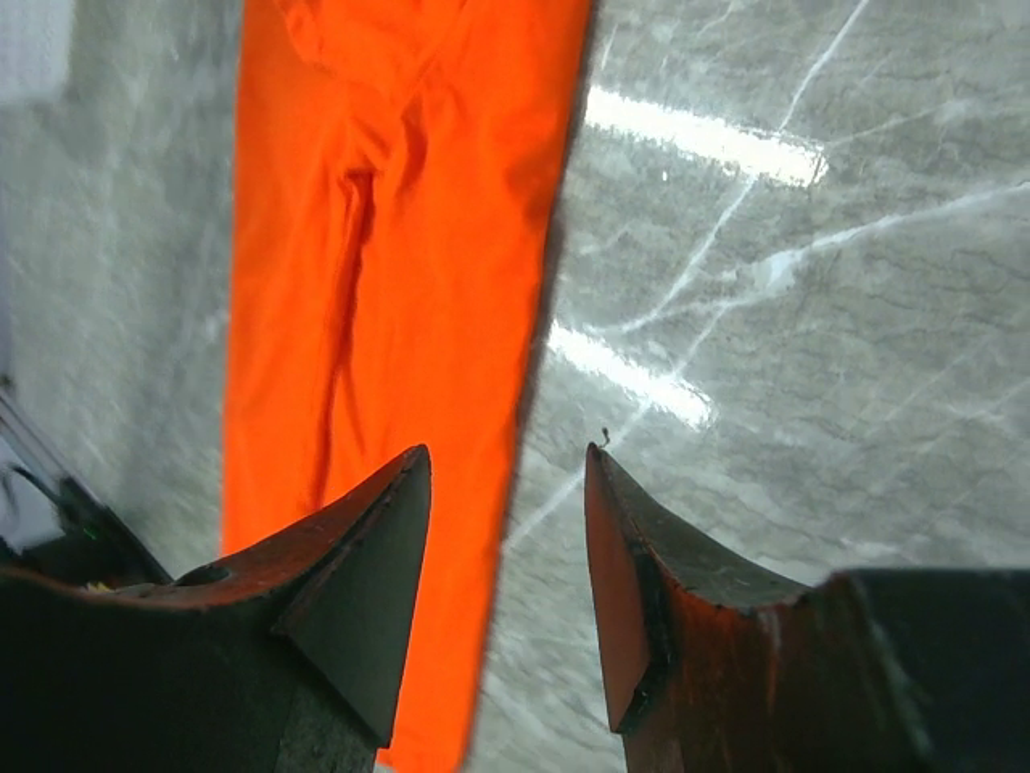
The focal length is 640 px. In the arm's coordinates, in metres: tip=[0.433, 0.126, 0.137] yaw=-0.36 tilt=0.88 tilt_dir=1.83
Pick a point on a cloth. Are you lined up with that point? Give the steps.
Cloth: pixel (403, 124)
Spot straight below the gripper: (696, 379)
Offset right in the image ≈ -0.139 m
Offset up in the image ≈ 0.108 m
Image right, in the arm's axes = (cos(yaw), sin(yaw)) = (cos(-0.36), sin(-0.36)) = (0.936, -0.352)
Image up, in the arm's axes = (-sin(yaw), cos(yaw)) = (0.352, 0.936)
Move = offset right × image right + offset up × image up = -0.139 × (0.936, -0.352) + 0.108 × (0.352, 0.936) = (-0.092, 0.150) m
Goal = tip + move = (0.433, 0.126) + (-0.092, 0.150) = (0.341, 0.276) m
Length of the move = √((-0.092)² + 0.150²) = 0.176 m
Lined up (within 0.02 m)? 0.176 ≥ 0.02, so no
